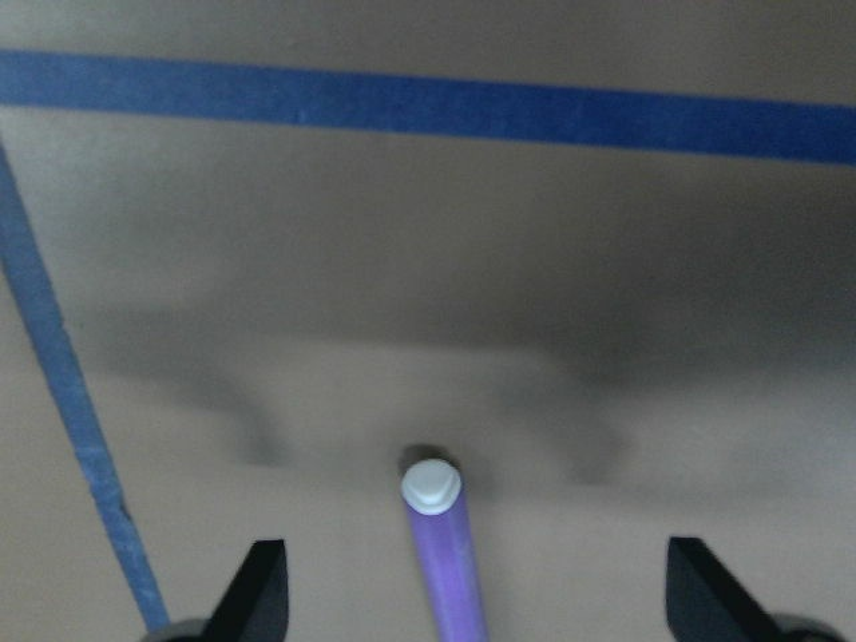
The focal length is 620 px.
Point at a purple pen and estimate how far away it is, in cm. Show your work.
Pixel: (443, 557)
Opposite edges: (418, 556), (472, 547)
Apparent size = √((472 − 418)² + (556 − 547)²) = 55 px
Actual size ≈ 1.5 cm
Distance = focal length × actual size / apparent size = 620 × 1.5 / 55 = 16.9 cm
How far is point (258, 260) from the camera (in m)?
0.131
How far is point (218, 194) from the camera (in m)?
0.122
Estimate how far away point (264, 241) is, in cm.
12.8
